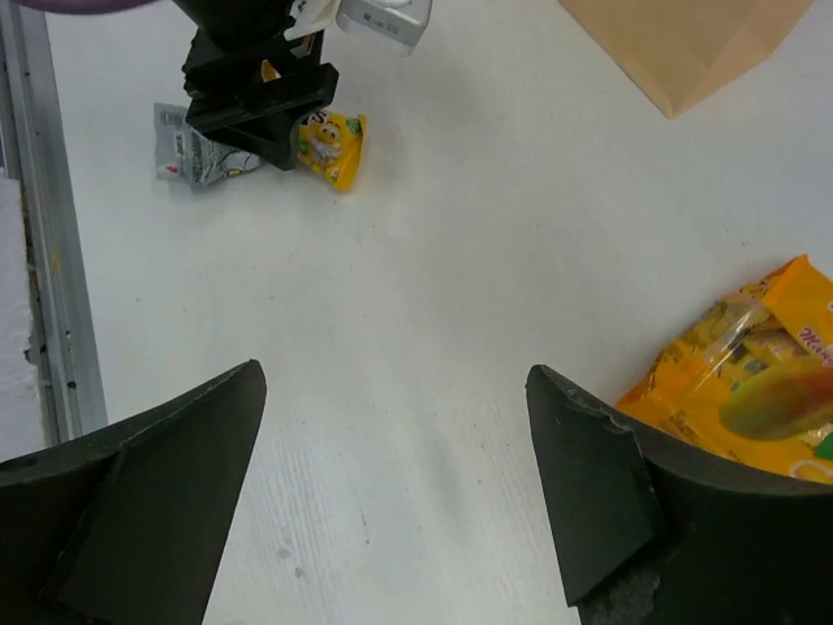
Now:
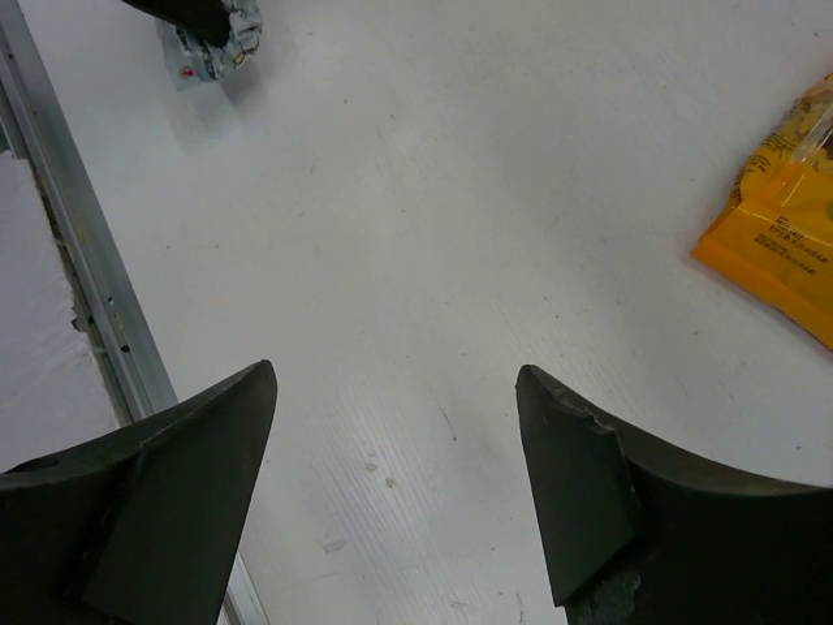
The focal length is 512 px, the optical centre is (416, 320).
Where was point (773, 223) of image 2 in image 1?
[673, 415]
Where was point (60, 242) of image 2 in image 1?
[31, 267]
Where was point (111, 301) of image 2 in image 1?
[68, 334]
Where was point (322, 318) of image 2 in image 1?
[268, 401]
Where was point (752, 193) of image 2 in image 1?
[663, 381]
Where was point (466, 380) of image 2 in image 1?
[389, 489]
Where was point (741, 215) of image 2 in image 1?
[649, 401]
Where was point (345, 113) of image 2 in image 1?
[331, 213]
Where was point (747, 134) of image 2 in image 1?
[674, 317]
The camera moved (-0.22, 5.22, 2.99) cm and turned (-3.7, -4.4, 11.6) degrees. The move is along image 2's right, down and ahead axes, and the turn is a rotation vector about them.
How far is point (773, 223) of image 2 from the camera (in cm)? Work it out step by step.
Same point in image 1: (673, 415)
Lens distortion: small
Corrected for the turn = (673, 415) rotated by (3.7, 4.4, -11.6) degrees = (733, 325)
Disparity in y = 325 − 223 = 102 px
Pixels from centre = 325 − 320 = 5 px
Depth = (focal length × move down − pixels from centre × move ahead) / disparity = (512 × 5.22 − 5 × 2.99) / 102 = (2672.64 − 14.95) / 102 = 2657.69 / 102 = 26.1 cm
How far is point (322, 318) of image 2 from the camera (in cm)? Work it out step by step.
Same point in image 1: (268, 401)
Lens distortion: small
Corrected for the turn = (268, 401) rotated by (3.7, 4.4, -11.6) degrees = (326, 390)
Disparity in y = 390 − 318 = 72 px
Pixels from centre = 390 − 320 = 70 px
Depth = (focal length × move down − pixels from centre × move ahead) / disparity = (512 × 5.22 − 70 × 2.99) / 72 = (2672.64 − 209.3) / 72 = 2463.34 / 72 = 34.2 cm
